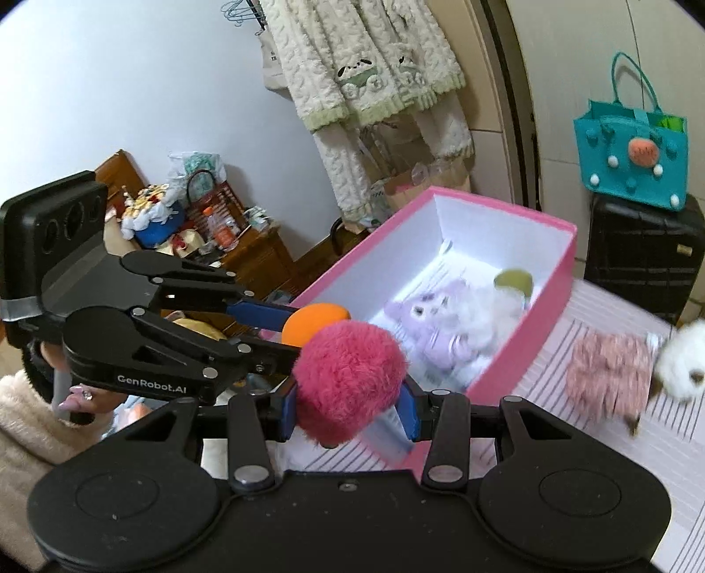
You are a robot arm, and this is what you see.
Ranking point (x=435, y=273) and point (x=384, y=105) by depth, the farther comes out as point (x=384, y=105).
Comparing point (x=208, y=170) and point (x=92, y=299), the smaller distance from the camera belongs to point (x=92, y=299).
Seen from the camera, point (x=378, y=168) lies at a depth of 146.3 cm.
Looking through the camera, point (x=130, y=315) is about 14.9 cm away.
